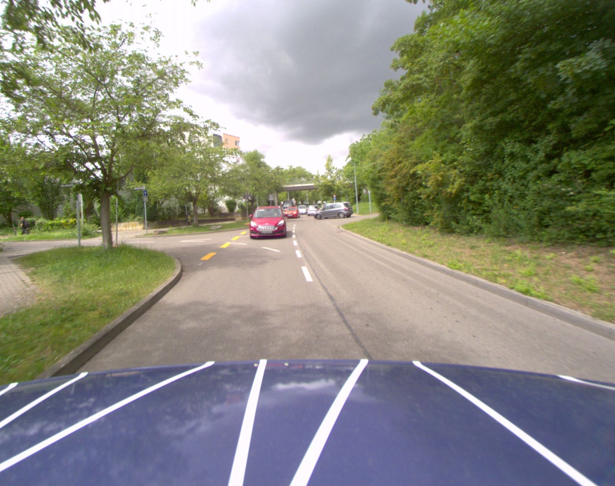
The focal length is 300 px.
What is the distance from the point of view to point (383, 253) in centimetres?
1000

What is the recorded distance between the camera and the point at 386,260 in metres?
8.95

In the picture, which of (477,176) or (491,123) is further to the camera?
(477,176)

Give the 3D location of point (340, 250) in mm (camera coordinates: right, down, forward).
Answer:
(1038, 225, 10904)

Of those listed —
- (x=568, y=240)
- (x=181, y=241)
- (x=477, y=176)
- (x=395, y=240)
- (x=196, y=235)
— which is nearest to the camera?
(x=568, y=240)

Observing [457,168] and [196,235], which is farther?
[196,235]

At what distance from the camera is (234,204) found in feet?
123

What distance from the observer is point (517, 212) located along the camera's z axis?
8.03 m

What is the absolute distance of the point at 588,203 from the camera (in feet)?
20.9

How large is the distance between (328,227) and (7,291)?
16.9m

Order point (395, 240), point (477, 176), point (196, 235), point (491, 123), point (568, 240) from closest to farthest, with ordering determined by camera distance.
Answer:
point (568, 240) → point (491, 123) → point (477, 176) → point (395, 240) → point (196, 235)

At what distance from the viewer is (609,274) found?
18.2 feet

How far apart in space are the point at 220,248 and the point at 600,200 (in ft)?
36.2

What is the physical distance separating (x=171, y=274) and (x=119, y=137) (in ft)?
11.1

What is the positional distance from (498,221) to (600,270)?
114 inches

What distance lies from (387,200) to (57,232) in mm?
23459

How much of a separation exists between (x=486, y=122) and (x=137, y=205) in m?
26.1

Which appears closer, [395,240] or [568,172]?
[568,172]

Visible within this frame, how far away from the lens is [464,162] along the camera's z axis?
8.81 meters

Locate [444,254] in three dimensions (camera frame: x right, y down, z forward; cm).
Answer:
(336, 24, 830)

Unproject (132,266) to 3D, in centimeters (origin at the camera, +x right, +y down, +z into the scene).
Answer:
(-462, 62, 731)

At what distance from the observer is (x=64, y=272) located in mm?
6573

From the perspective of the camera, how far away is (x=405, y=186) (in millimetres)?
12080
